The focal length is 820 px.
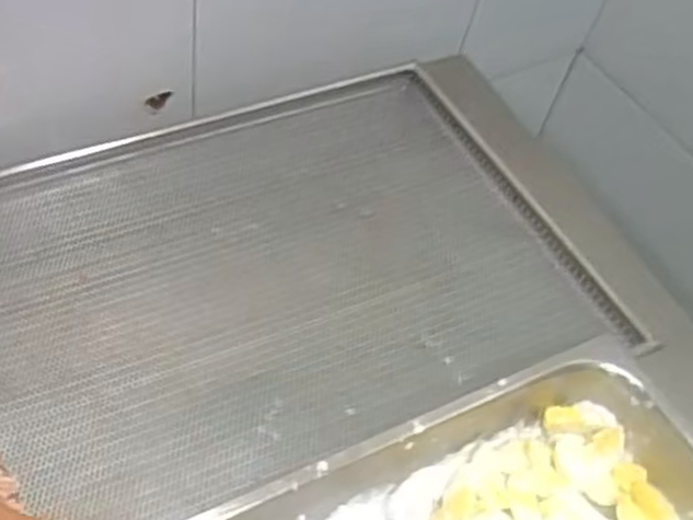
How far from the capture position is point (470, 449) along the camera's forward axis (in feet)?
2.27

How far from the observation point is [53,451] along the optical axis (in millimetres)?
643

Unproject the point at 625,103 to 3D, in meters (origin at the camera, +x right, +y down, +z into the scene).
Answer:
(0.439, -0.248, 1.398)

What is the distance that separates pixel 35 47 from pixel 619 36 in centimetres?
89.0

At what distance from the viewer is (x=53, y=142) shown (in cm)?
93.8

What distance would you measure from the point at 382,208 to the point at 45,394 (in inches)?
15.06

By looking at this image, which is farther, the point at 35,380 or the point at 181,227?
the point at 181,227

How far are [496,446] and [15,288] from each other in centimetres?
44.6

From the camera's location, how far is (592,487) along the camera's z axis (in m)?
0.69

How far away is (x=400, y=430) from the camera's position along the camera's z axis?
622 mm

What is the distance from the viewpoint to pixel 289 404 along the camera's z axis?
0.69 meters

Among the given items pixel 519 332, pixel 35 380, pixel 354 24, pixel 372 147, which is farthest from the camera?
pixel 354 24

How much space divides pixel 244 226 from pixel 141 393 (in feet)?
0.69

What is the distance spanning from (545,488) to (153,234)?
41.9cm

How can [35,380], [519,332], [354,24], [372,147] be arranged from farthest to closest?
[354,24], [372,147], [519,332], [35,380]

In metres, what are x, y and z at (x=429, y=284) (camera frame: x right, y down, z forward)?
(0.077, 0.023, 0.799)

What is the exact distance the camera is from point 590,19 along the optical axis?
1308 millimetres

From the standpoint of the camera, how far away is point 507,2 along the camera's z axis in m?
1.20

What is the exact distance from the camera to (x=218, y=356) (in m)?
0.72

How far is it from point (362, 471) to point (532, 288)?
10.79 inches

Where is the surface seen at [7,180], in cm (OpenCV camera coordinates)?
(-33.8, -8.1, 78.8)

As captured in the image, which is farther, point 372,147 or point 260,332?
point 372,147
